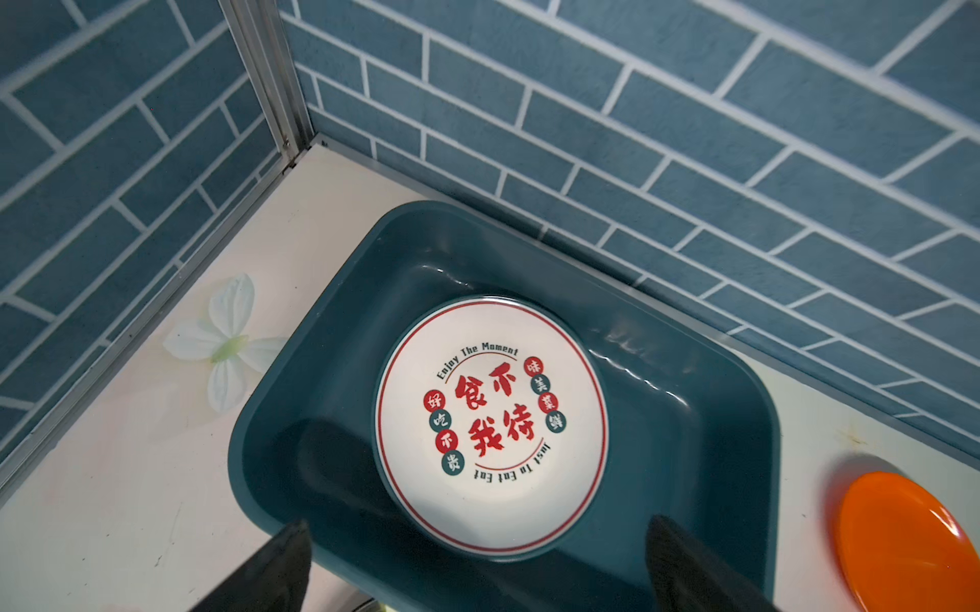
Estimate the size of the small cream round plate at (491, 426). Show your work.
Real size ≈ 18.9 cm
Opposite edges: (376, 402), (606, 450)
Size in the image = √((606 - 376)² + (450 - 402)²) = 235 px
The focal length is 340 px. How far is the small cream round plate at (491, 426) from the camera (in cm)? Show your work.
Distance from the camera = focal length · real size / size in the image = 340 · 18.9 / 235 = 27.3 cm
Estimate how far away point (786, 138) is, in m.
0.234
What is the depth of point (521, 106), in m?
0.290
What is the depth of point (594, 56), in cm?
24.1
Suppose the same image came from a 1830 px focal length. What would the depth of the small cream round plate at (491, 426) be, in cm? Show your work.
Distance from the camera = focal length · real size / size in the image = 1830 · 18.9 / 235 = 147.2 cm
